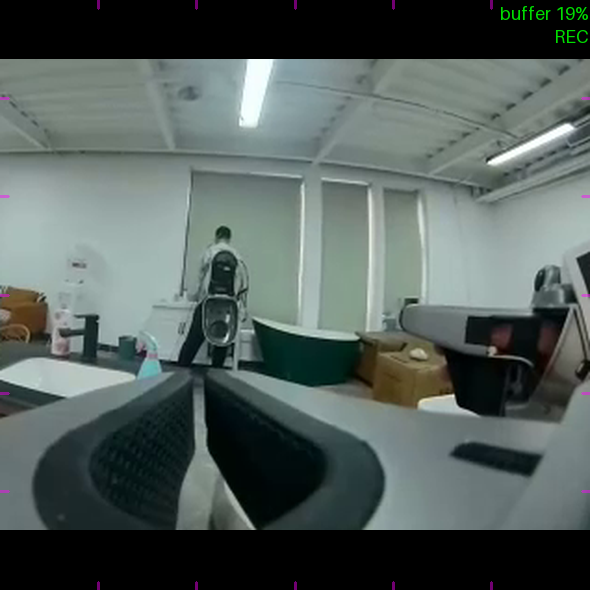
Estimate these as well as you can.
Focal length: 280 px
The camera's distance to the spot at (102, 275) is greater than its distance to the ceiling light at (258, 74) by 1.34 m.
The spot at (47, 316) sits 2.69 m from the camera.
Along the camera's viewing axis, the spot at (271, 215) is 3.58 m out.
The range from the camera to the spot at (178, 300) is 3.09 m.
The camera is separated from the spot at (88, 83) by 1.57 m.
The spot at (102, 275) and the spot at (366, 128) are 3.61 m apart.
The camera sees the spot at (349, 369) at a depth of 3.35 m.
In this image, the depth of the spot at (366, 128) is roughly 2.95 m.
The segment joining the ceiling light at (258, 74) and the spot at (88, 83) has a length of 1.67 m.
